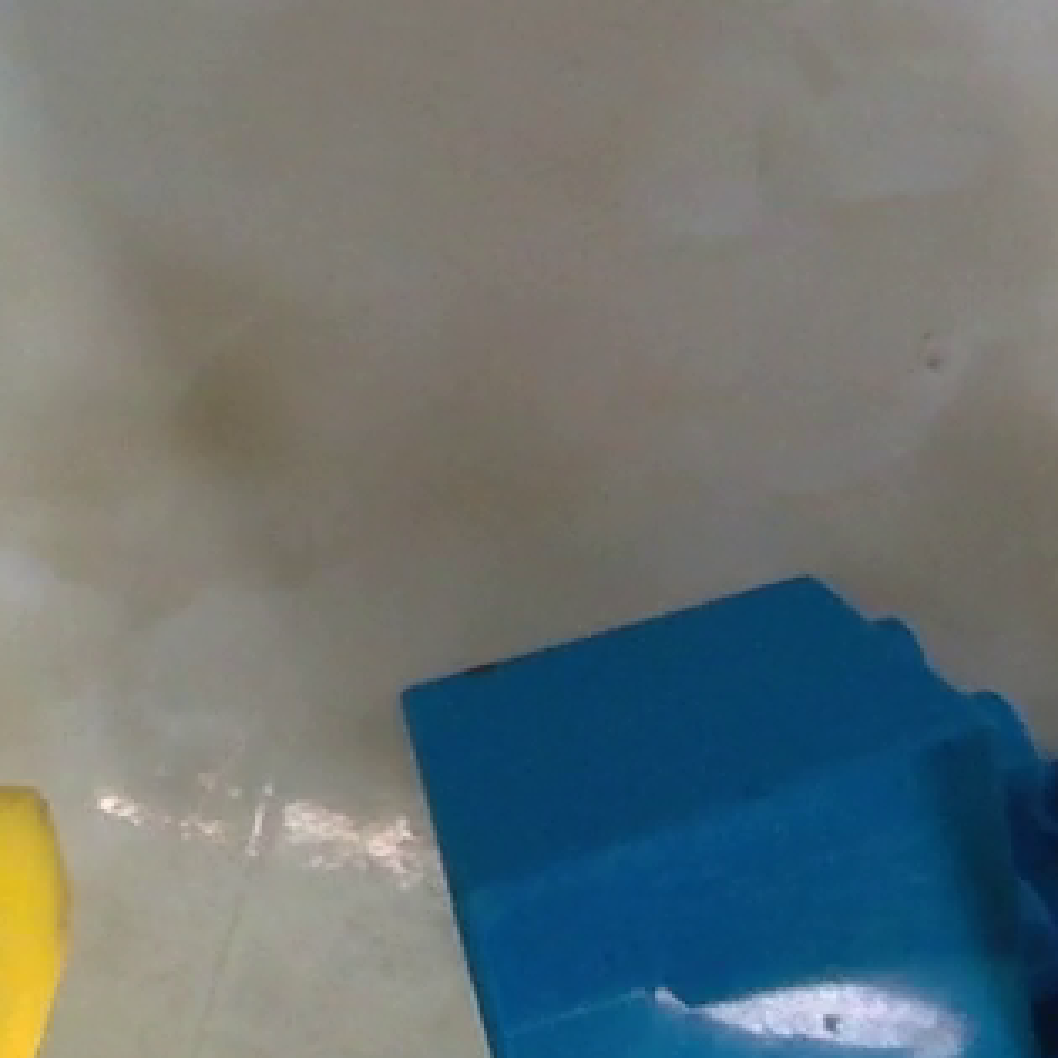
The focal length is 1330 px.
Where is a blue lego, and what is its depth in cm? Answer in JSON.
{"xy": [720, 821], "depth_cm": 8.8}
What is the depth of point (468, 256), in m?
0.108
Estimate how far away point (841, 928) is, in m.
0.090
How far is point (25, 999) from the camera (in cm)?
8.9
